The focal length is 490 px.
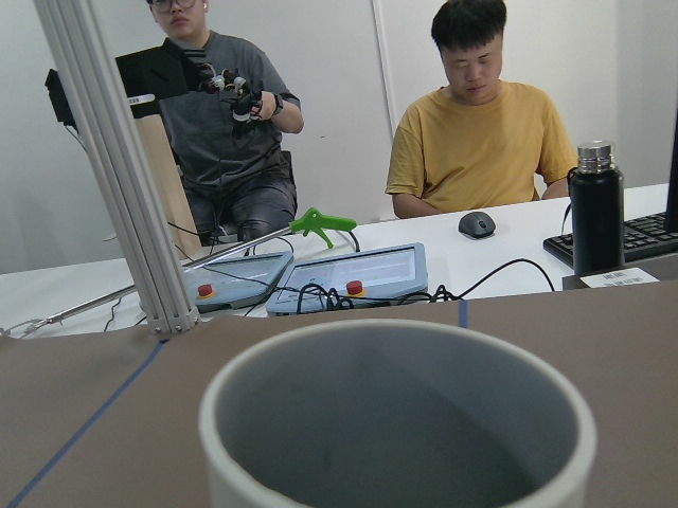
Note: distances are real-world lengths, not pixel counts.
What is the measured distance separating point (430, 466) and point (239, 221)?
1.528m

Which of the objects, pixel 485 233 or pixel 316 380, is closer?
pixel 316 380

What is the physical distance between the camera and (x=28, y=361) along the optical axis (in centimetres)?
71.4

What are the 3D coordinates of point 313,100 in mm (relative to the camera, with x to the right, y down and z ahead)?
(-134, -751, 2410)

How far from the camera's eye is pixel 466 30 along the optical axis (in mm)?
1302

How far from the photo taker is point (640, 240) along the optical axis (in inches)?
33.55

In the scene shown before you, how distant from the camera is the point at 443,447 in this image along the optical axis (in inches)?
5.90

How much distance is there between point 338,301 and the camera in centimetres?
82.4

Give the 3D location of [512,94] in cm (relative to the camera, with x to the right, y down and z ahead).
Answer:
(52.6, -48.3, 149.9)

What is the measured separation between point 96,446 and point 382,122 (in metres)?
2.141

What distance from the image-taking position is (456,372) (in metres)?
0.147

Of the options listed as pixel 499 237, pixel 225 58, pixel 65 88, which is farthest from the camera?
pixel 225 58

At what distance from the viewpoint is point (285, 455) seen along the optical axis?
0.146m

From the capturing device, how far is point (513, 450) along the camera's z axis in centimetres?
13.6

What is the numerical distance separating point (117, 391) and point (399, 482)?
0.521m

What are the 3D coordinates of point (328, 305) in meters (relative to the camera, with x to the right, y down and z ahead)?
(-0.019, 0.089, 0.818)

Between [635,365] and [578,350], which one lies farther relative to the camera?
[578,350]

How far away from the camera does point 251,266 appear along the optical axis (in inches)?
43.97

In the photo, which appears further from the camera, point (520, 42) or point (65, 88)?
point (520, 42)

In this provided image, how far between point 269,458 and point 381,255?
2.903 feet

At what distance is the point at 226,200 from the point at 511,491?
1633 mm

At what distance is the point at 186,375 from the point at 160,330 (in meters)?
0.133

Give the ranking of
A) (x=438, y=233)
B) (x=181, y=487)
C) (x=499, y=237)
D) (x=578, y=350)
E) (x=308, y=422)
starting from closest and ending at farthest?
(x=308, y=422), (x=181, y=487), (x=578, y=350), (x=499, y=237), (x=438, y=233)
